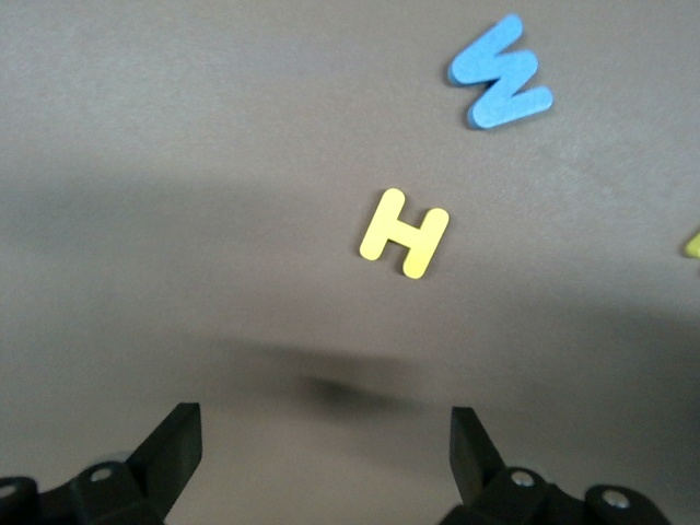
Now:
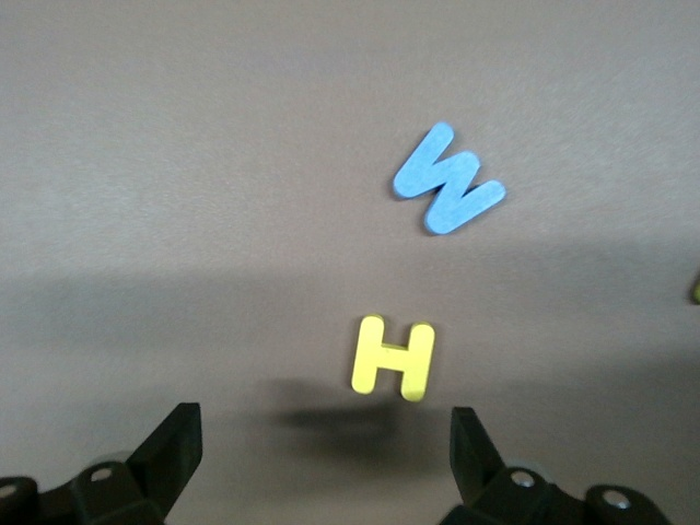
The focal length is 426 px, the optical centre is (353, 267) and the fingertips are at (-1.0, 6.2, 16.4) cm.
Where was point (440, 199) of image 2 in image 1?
[490, 93]
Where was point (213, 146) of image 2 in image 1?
out of view
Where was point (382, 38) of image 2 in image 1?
out of view
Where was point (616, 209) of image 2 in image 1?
[645, 150]
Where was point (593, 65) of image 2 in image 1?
out of view
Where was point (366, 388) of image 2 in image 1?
[373, 256]
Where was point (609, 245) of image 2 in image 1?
[628, 183]
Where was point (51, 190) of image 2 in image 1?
out of view
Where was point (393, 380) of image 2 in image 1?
[399, 254]
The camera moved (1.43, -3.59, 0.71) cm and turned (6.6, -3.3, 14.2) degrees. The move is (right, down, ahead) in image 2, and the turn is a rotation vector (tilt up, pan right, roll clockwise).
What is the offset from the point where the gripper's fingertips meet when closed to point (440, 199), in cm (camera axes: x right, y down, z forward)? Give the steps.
In image 1: (490, 93)
Lens distortion: small
Corrected for the turn = (490, 93) rotated by (-6.6, 3.3, -14.2) degrees = (471, 115)
Parallax in y = 115 − 199 = -84 px
Pixels from centre = 115 − 267 = -152 px
Depth = (focal length × move down − pixels from centre × move ahead) ÷ parallax = (426 × (-3.59) − (-152) × 0.71) ÷ (-84) = (-1529.34 − (-107.92)) ÷ (-84) = -1421.42 ÷ (-84) = 16.9 cm
Right of the camera = (x − centre x) × depth ÷ focal length = (440 − 353) × 16.9 ÷ 426 = 3.5 cm
Down from the camera = (y − centre y) × depth ÷ focal length = (199 − 267) × 16.9 ÷ 426 = -2.7 cm
From the fingertips = (right, down, depth) − fingertips = (3.5, -2.7, 16.9) − (-1.0, 6.2, 16.4) = (4.5, -8.9, 0.5) cm
Between the fingers? no
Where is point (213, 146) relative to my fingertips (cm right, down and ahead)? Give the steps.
In image 1: out of view, so can't triangulate
Depth ≈ 17.3 cm
Right of the camera = (x − centre x) × depth ÷ focal length = (213 − 353) × 17.3 ÷ 426 = -5.7 cm
Down from the camera = (y − centre y) × depth ÷ focal length = (146 − 267) × 17.3 ÷ 426 = -4.9 cm
From the fingertips = (right, down, depth) − fingertips = (-5.7, -4.9, 17.3) − (-1.0, 6.2, 16.4) = (-4.7, -11.1, 0.9) cm
Between the fingers? no
